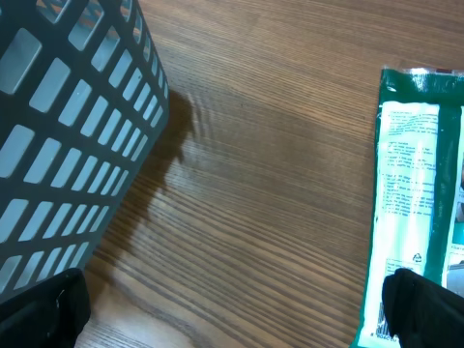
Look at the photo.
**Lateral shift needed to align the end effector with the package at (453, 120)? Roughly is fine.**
Approximately 21 centimeters to the right.

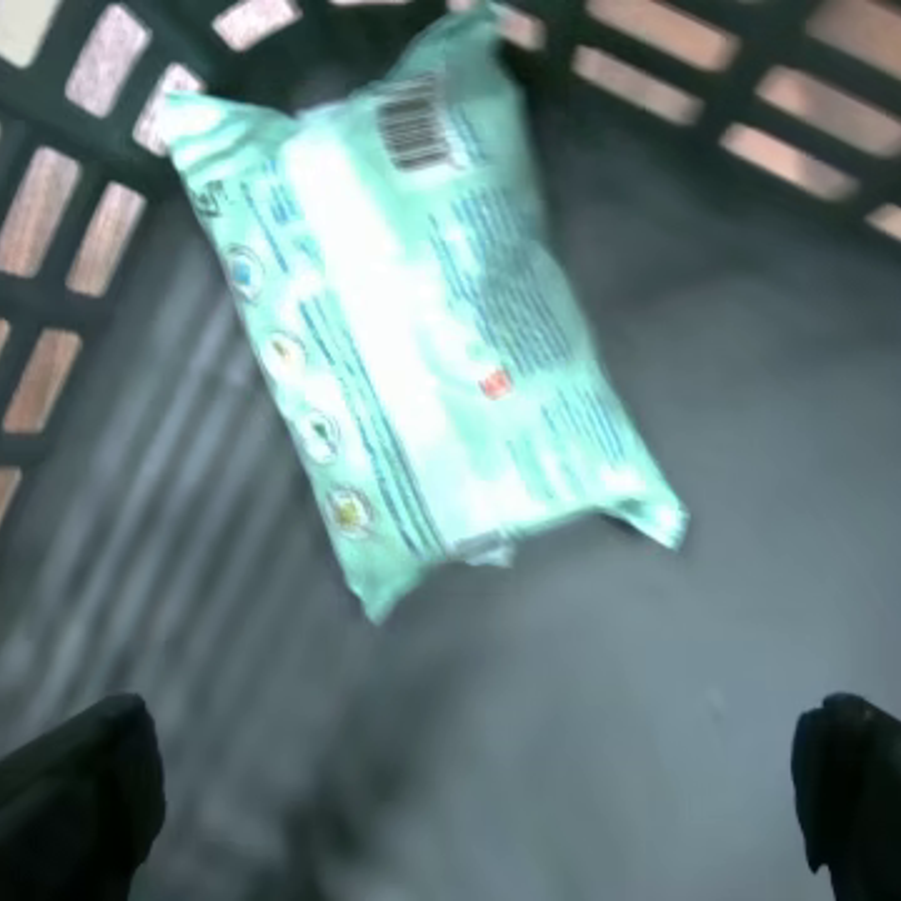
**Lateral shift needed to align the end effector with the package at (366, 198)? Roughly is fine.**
Approximately 2 centimeters to the left.

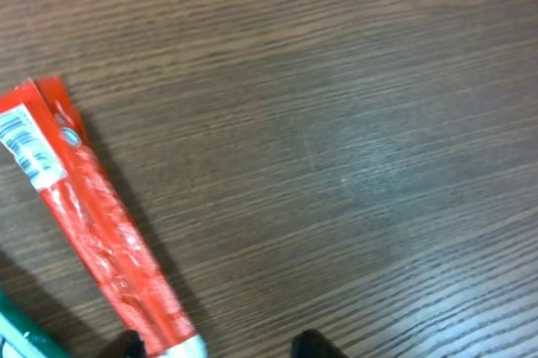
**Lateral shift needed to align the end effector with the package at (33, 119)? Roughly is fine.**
Approximately 7 centimeters to the left.

